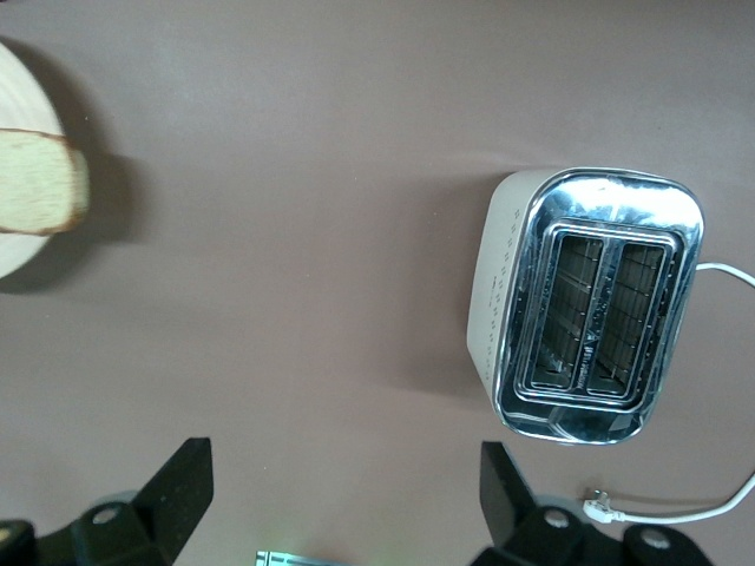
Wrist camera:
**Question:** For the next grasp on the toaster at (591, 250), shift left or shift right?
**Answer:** For the toaster at (591, 250), it's right.

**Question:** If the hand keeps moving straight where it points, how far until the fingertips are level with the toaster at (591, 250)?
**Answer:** The toaster at (591, 250): 250 millimeters.

